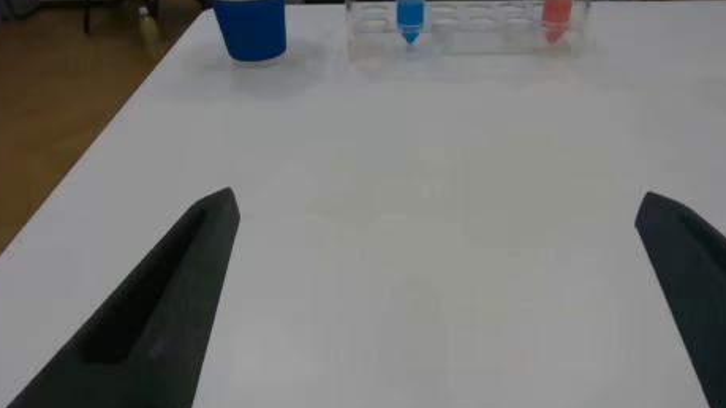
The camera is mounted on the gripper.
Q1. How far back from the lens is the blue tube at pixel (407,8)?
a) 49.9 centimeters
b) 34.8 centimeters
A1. a)

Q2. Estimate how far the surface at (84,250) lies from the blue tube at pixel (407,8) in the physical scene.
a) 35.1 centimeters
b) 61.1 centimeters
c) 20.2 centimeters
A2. a)

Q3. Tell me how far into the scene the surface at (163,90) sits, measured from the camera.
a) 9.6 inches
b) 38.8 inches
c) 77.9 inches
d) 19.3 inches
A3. d)

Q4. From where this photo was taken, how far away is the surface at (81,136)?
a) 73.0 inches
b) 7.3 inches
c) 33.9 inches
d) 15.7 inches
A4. a)

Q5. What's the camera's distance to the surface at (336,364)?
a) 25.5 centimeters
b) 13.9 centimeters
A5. a)

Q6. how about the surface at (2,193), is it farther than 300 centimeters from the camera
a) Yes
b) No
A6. b)

